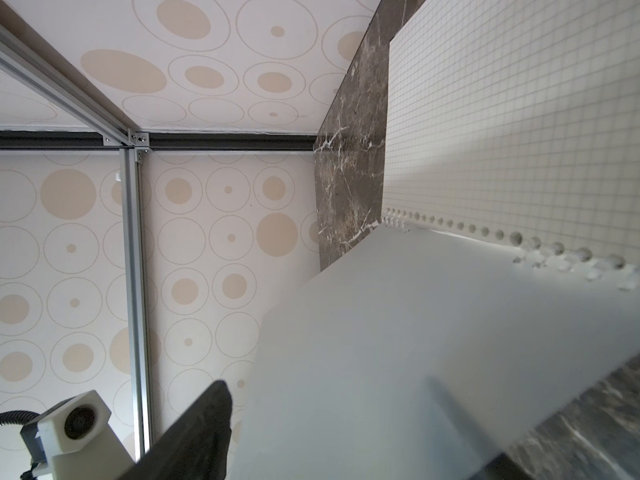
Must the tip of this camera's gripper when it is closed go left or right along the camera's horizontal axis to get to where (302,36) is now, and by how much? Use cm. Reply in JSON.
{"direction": "left", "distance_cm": 2.5}

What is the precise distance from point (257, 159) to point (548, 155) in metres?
0.645

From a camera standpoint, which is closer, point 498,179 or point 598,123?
point 598,123

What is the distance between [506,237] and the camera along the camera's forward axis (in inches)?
5.45

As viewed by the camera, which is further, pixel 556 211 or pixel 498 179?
pixel 498 179

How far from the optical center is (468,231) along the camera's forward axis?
6.48 inches

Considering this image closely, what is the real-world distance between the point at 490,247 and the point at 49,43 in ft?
1.776

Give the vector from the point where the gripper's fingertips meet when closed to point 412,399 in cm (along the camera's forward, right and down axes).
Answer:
(1.1, 3.4, 0.9)

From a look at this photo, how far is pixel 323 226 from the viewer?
0.590m

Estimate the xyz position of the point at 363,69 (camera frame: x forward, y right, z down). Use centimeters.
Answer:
(31.4, 5.1, -18.6)

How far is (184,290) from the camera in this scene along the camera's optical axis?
644 mm

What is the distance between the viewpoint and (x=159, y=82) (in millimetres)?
445

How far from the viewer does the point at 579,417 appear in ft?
0.361

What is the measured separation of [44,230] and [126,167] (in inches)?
8.37

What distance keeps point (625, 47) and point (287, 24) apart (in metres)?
0.353

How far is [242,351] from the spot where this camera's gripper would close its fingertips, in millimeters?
639

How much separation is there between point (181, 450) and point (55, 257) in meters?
0.758

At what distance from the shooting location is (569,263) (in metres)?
0.110

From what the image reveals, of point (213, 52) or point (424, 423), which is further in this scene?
point (213, 52)

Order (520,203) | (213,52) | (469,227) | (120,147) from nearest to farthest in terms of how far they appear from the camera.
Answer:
(520,203) → (469,227) → (213,52) → (120,147)

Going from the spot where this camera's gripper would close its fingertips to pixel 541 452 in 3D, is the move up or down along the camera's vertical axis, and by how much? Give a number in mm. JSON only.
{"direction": "down", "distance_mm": 45}

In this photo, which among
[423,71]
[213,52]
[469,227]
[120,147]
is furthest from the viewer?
[120,147]

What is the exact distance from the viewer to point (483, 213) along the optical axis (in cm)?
15.2

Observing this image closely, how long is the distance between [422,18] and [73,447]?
0.392 meters

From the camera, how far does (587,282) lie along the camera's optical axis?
10.4cm

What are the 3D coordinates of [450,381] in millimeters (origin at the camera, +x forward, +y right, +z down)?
(111, 54, 54)

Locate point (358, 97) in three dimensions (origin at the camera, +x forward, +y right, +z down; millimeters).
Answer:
(333, 49, -166)
